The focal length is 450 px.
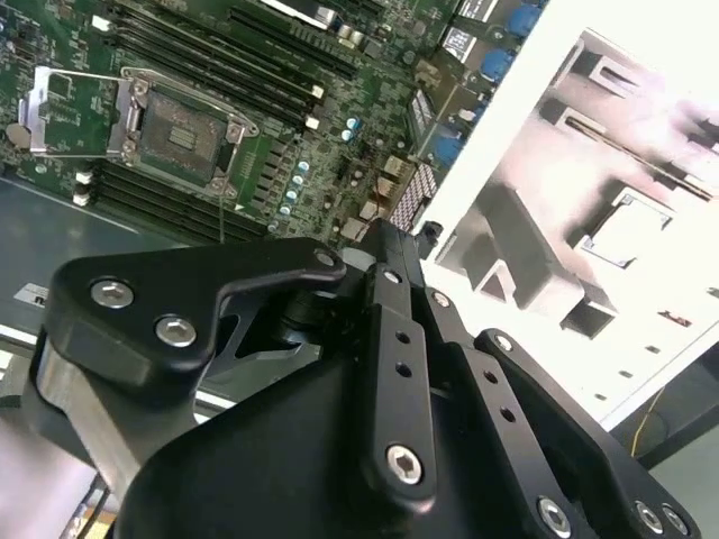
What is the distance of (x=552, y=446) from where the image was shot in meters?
0.097

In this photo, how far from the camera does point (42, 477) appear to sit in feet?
1.269

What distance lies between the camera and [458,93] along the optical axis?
0.690ft

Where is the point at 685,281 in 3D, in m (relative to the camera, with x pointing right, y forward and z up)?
(0.306, 0.411, -0.013)

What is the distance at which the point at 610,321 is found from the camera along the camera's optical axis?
38.3 centimetres

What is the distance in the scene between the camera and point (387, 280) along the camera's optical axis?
118mm

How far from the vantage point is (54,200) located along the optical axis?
1.177 ft

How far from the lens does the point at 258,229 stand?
1.224 ft

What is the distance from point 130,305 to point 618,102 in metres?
0.365

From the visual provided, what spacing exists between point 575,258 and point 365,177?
0.204 metres

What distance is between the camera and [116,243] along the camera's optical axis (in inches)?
13.89

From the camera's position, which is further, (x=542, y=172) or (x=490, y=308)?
(x=490, y=308)

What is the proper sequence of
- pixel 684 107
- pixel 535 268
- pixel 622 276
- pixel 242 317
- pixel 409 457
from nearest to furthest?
1. pixel 409 457
2. pixel 242 317
3. pixel 535 268
4. pixel 684 107
5. pixel 622 276

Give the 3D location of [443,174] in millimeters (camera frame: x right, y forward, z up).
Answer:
(37, 194, 41)

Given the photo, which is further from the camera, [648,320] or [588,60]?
[648,320]

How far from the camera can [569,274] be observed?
256 millimetres

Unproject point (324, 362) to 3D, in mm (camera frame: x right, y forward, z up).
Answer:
(-7, 88, -19)

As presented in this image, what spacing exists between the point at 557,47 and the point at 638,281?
327 mm

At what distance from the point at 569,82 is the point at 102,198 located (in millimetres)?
373

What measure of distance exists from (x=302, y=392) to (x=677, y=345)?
1.665ft

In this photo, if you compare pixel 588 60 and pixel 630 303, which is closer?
pixel 588 60

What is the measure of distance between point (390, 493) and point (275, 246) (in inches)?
2.54

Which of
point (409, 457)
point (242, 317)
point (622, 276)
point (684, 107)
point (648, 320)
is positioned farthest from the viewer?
point (648, 320)
